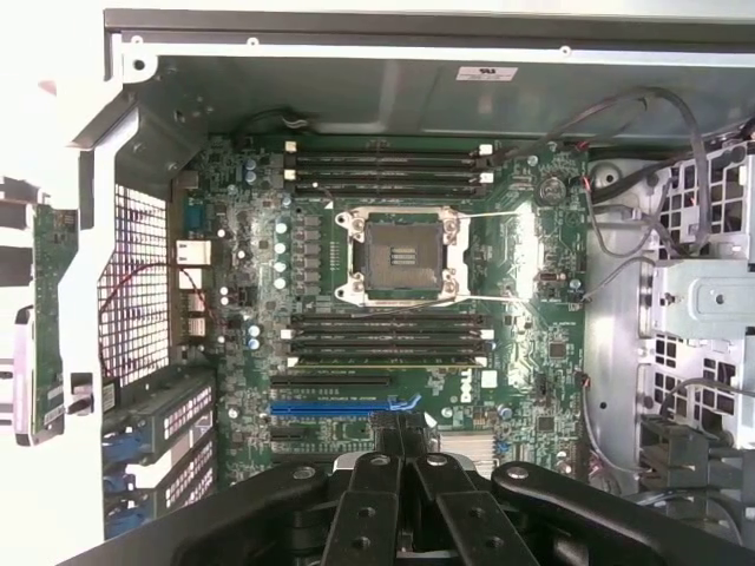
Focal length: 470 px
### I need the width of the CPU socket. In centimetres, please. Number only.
8.5

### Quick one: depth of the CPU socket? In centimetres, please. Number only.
35.2

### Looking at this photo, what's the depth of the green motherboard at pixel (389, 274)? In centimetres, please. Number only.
35.2

